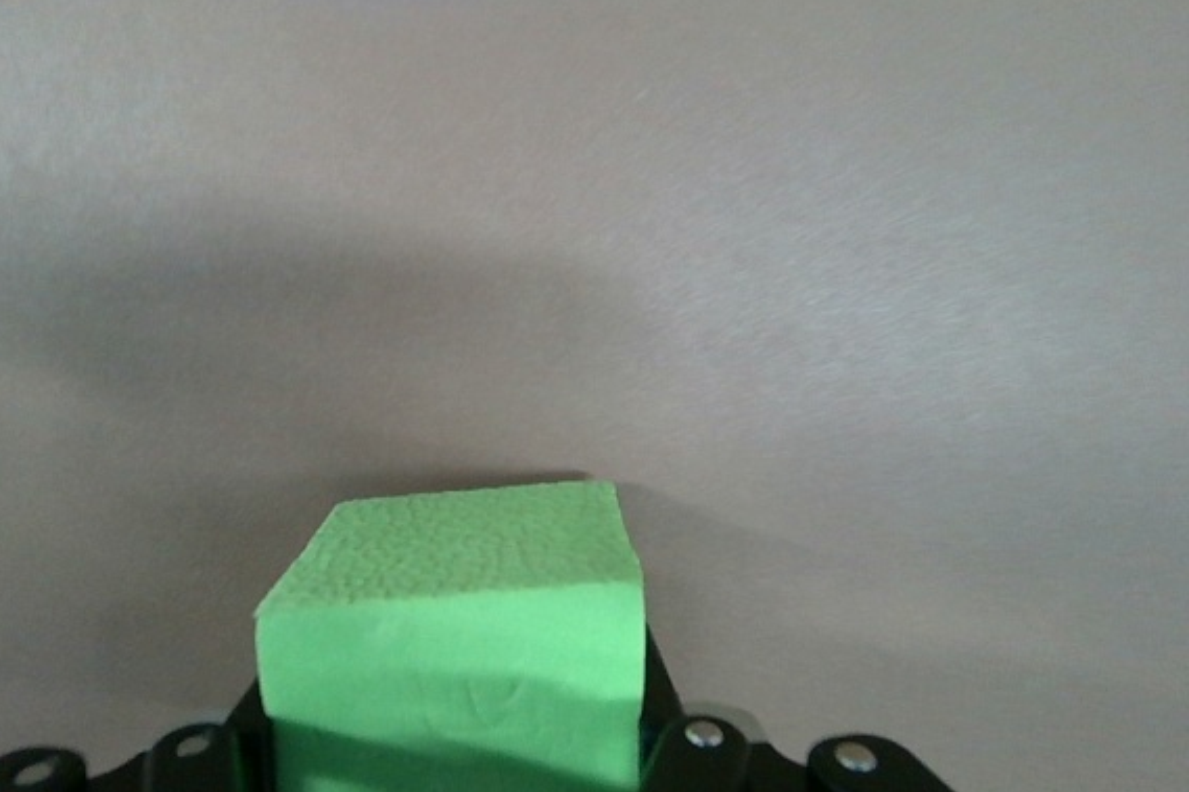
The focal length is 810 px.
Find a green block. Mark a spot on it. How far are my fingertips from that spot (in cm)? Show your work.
Where the fingertips would meet: at (472, 655), depth ≈ 16.4 cm
Green block: at (452, 638), depth ≈ 11.7 cm
Forward = object depth - fingertip depth = 11.7 - 16.4 = -4.7 cm
Right of the fingertips ≈ 0.0 cm
Down from the fingertips ≈ -2.0 cm
Distance = sqrt(forward^2 + right^2 + down^2) = sqrt((-4.7)^2 + 0.0^2 + (-2.0)^2) = 5.1 cm
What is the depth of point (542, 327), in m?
0.176
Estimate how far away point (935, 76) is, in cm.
17.0
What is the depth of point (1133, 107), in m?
0.170
